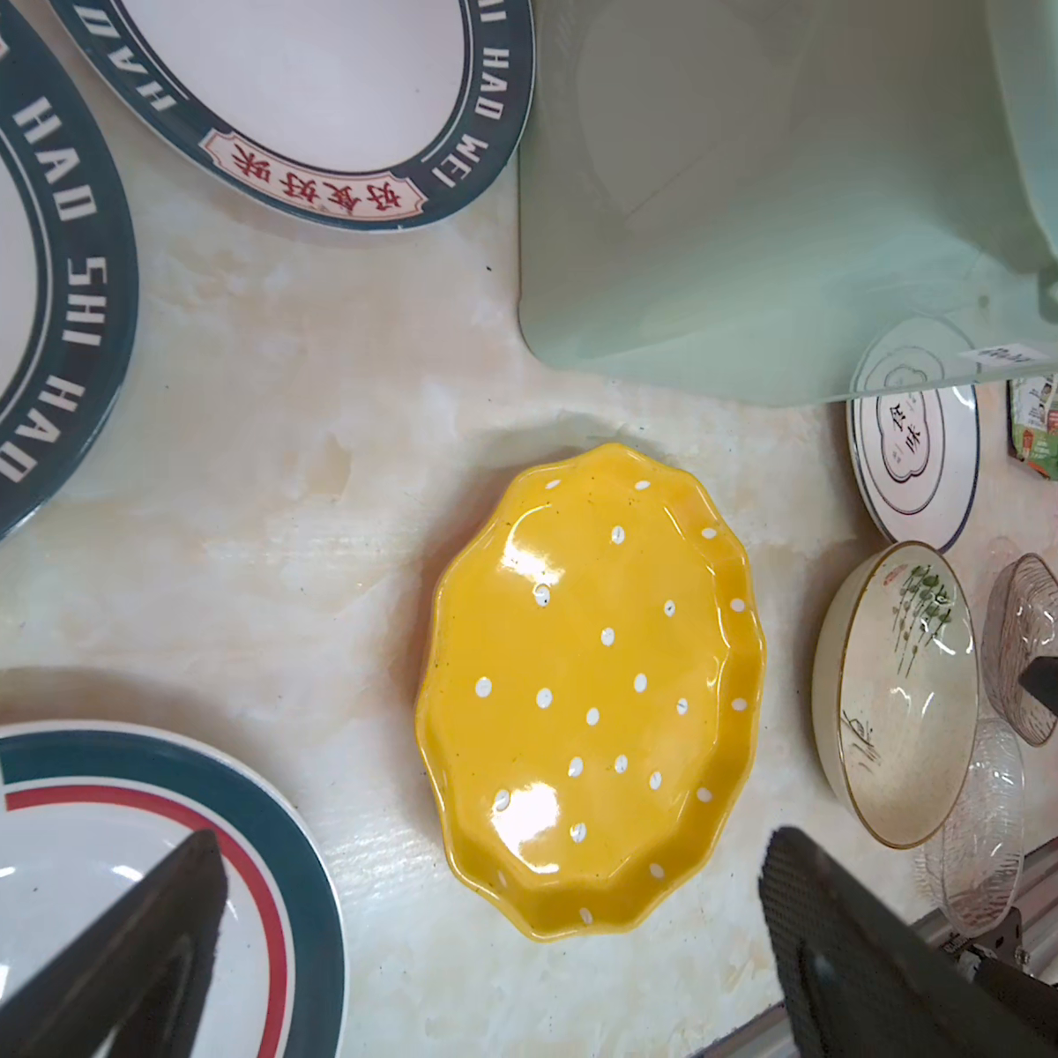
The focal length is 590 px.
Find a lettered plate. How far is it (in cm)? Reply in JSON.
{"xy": [353, 108], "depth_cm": 22.9}
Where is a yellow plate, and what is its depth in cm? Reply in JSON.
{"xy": [589, 703], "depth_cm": 27.1}
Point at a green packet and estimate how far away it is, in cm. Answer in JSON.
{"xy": [1041, 398], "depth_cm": 54.8}
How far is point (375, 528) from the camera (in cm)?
23.0
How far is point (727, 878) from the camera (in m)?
0.33
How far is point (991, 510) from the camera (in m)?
0.51
